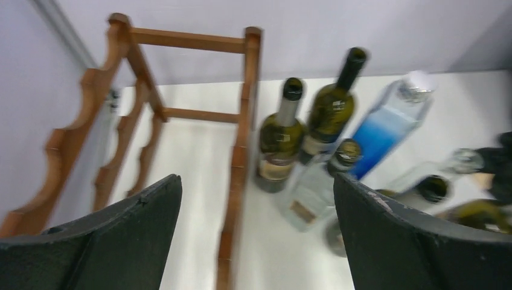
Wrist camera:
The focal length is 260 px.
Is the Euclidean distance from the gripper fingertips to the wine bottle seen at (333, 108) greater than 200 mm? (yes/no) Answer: Yes.
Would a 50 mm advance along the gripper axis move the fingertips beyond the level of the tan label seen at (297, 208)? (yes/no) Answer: No.
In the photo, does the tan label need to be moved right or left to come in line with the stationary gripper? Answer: left
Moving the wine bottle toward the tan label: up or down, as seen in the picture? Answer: down
